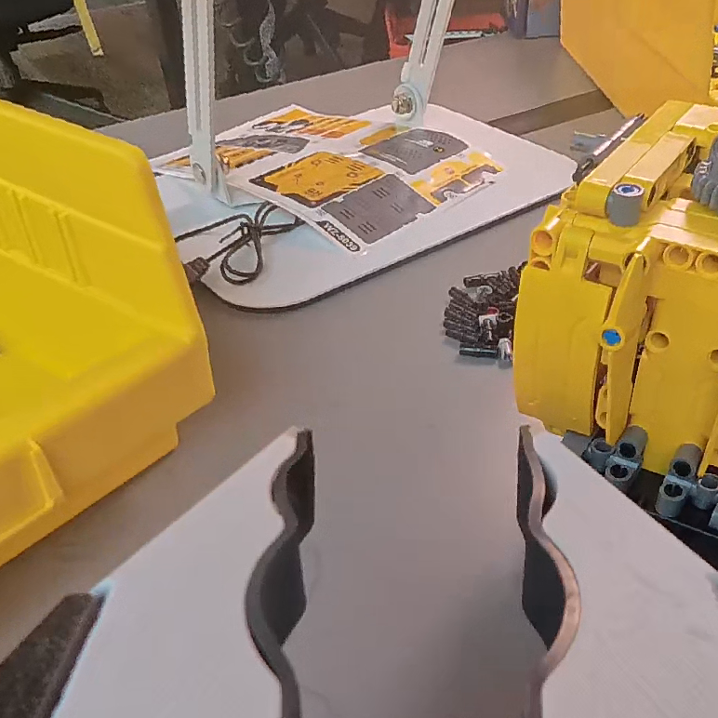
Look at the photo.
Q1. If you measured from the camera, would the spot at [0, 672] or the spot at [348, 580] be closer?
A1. The spot at [0, 672].

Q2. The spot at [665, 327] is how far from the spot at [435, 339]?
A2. 14.2 cm.

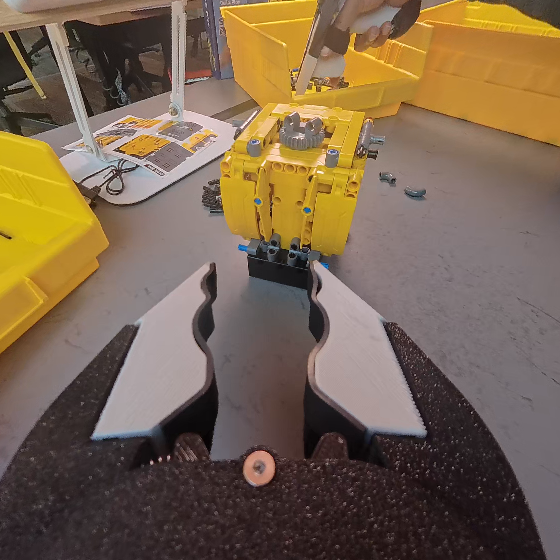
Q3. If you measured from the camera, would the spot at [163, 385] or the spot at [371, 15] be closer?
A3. The spot at [163, 385].

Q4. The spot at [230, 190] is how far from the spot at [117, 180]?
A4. 22.0 cm.

